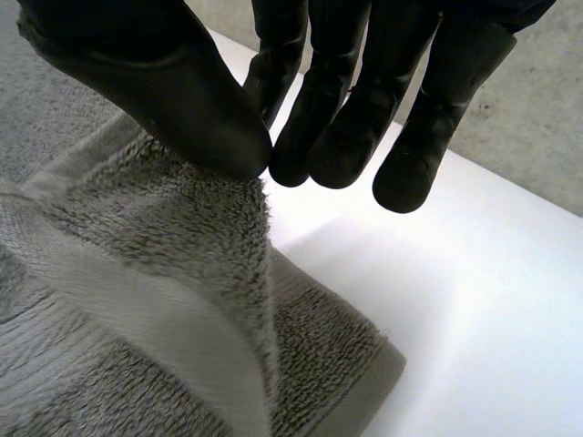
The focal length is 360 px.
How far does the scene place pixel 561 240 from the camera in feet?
1.311

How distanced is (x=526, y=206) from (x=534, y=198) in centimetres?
3.7

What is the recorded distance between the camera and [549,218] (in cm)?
44.1

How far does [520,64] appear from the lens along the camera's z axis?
0.474 m

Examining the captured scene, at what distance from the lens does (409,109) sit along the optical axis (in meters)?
0.581

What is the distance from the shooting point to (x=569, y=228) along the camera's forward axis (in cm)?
43.1

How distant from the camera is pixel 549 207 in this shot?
0.469 metres

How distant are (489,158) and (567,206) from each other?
11.7cm

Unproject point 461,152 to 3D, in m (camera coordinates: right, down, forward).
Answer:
(0.267, -0.098, 0.552)

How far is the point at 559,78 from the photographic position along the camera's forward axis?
45.4 centimetres

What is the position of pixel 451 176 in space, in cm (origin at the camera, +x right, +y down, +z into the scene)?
(21.4, -5.2, 46.9)

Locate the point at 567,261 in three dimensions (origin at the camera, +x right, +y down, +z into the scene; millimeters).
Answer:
(284, 47, 362)

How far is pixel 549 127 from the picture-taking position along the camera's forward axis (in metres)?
0.474

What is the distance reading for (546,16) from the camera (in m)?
0.446
